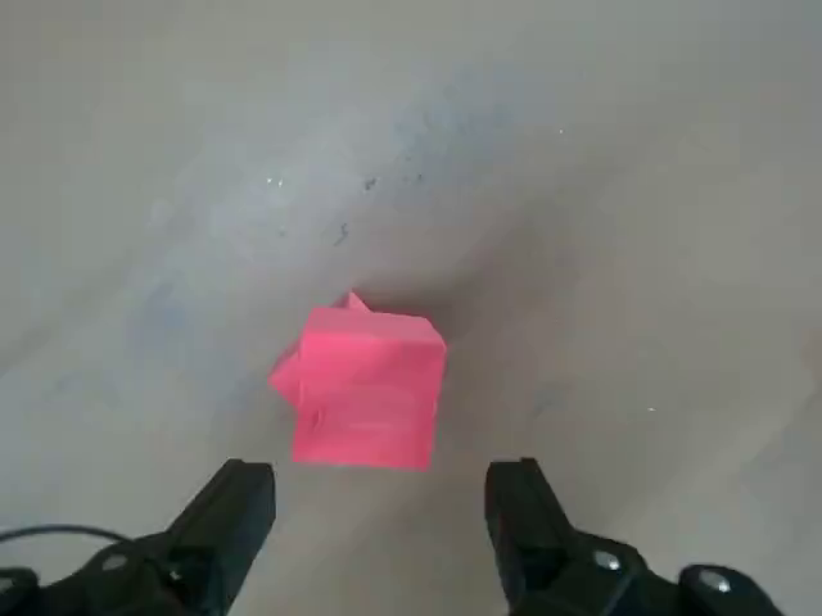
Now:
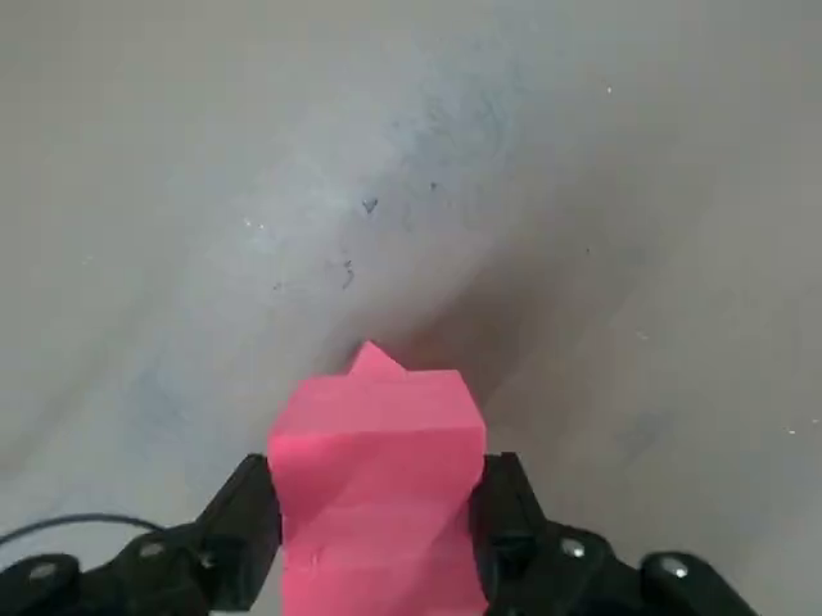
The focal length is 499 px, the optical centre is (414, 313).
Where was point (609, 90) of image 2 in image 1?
[562, 131]
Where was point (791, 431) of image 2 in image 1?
[655, 413]
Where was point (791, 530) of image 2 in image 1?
[644, 488]
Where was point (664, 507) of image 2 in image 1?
[555, 458]
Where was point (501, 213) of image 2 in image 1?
[468, 209]
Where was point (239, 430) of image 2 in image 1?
[230, 347]
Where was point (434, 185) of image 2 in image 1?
[421, 178]
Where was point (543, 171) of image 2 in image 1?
[505, 183]
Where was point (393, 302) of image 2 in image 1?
[373, 263]
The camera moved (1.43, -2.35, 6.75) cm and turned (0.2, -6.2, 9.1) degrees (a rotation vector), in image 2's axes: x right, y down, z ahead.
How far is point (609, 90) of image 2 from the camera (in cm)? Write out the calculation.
In image 1: (562, 131)
Lens distortion: small
Corrected for the turn = (562, 131) rotated by (-0.2, 6.2, -9.1) degrees = (590, 100)
Parallax in x = 590 - 609 = -19 px
Pixels from centre = 590 - 414 = 176 px
Depth = (focal length * move right - pixels from centre * move ahead) / parallax = (499 * 1.43 - 176 * 6.75) / (-19) = (713.57 - 1188) / (-19) = -474.43 / (-19) = 25.0 cm
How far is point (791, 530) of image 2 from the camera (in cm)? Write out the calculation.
In image 1: (644, 488)
Lens distortion: small
Corrected for the turn = (644, 488) rotated by (-0.2, 6.2, -9.1) degrees = (741, 455)
Parallax in y = 455 - 530 = -75 px
Pixels from centre = 455 - 313 = 142 px
Depth = (focal length * move down - pixels from centre * move ahead) / parallax = (499 * (-2.35) - 142 * 6.75) / (-75) = (-1172.65 - 958.5) / (-75) = -2131.15 / (-75) = 28.4 cm
